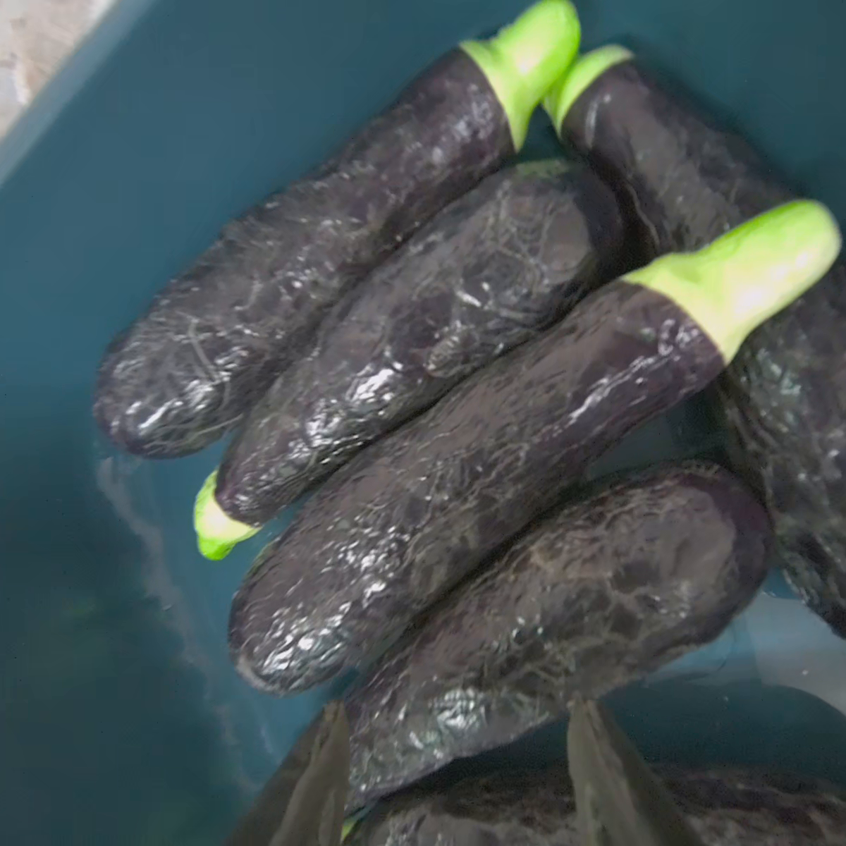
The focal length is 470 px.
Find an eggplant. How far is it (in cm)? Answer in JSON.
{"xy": [444, 488], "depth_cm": 10.8}
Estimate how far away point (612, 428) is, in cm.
10.4
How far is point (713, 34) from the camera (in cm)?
10.3
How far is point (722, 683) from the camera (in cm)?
13.3
